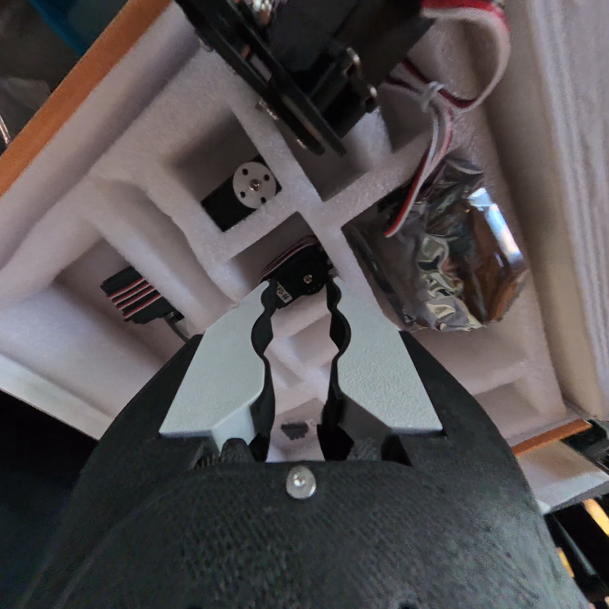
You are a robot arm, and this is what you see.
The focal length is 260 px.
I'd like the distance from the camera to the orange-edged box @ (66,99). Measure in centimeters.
It's 8.8 centimeters away.
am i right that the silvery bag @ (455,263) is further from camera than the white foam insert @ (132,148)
yep
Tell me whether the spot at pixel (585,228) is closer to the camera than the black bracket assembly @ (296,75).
nope
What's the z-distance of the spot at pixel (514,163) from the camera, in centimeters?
It's roughly 11.5 centimeters from the lens.
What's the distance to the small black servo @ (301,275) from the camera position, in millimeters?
Roughly 149 millimeters.
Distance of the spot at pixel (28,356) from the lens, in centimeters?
Around 15.4 centimeters.
